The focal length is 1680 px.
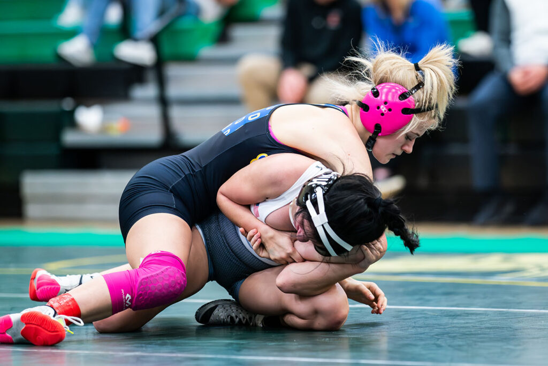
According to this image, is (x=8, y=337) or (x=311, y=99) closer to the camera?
(x=8, y=337)

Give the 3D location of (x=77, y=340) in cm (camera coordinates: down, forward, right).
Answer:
(44, 467, -55)

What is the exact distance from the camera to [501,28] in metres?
11.8

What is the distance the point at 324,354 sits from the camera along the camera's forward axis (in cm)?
410

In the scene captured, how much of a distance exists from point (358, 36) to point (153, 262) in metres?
7.60

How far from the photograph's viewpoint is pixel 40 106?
1482 centimetres

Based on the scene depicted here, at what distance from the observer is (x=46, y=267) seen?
775 centimetres

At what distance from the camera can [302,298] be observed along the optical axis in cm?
491

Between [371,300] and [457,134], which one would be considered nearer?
[371,300]

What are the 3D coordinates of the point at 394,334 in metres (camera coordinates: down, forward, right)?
(0.42, 4.65, 0.33)

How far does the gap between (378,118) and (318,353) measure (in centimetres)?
124

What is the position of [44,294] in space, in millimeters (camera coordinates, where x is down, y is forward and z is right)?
(351, 5297, -725)

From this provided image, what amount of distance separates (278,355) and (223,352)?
180 mm

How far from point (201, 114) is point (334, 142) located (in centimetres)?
957

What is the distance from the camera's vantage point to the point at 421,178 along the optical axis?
12.5 m

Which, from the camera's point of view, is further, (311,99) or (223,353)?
(311,99)

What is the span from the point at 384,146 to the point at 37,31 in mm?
11860

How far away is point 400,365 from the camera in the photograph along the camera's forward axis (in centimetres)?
379

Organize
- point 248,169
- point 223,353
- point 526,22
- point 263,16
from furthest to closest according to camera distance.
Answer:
point 263,16 > point 526,22 > point 248,169 > point 223,353

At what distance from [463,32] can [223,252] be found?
927 centimetres

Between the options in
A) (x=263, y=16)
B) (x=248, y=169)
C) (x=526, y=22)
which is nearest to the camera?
(x=248, y=169)

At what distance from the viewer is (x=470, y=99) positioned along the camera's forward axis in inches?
475

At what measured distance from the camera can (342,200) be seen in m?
4.39
